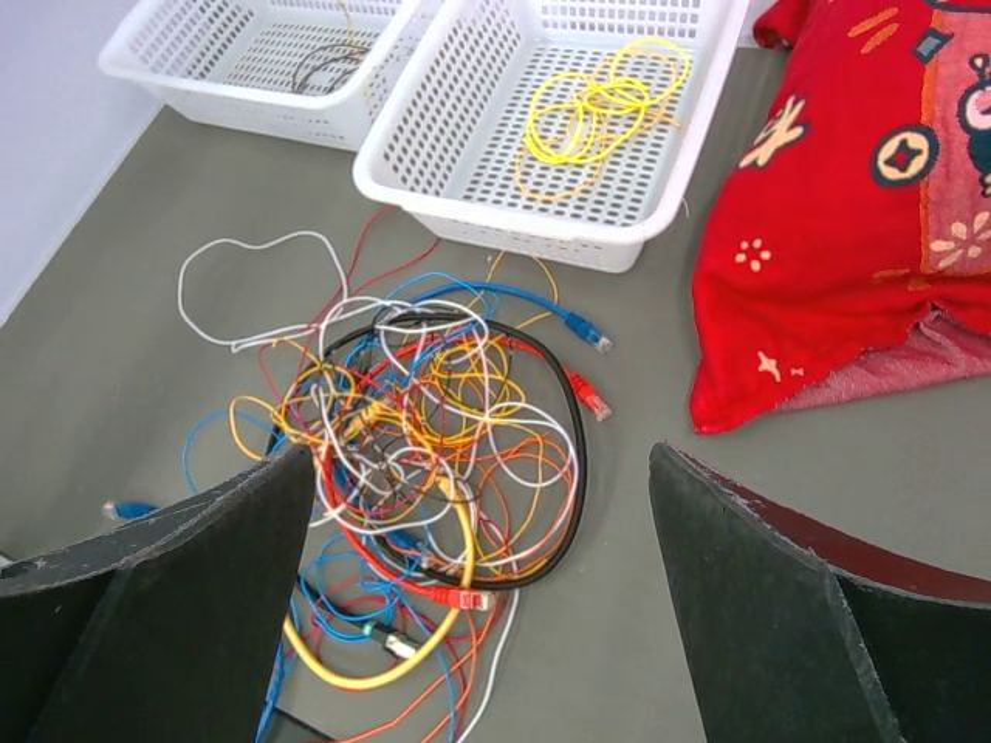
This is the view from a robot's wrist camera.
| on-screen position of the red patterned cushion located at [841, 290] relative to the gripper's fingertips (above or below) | above |
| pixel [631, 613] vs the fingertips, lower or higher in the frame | lower |
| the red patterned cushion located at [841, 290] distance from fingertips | 38.5 cm |
